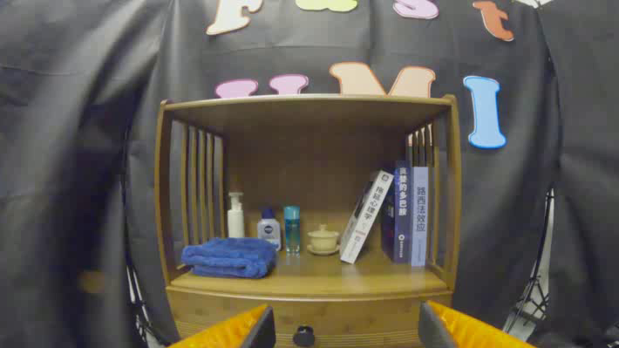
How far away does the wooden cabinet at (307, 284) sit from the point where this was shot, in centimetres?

Roughly 49.6 centimetres

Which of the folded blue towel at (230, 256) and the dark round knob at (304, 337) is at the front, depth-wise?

The dark round knob

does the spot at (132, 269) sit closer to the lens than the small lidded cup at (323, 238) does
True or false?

False

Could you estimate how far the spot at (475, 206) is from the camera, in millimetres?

Roughly 849 millimetres

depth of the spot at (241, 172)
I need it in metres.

Roughly 0.833 metres

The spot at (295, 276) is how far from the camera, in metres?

Roughly 0.549 metres

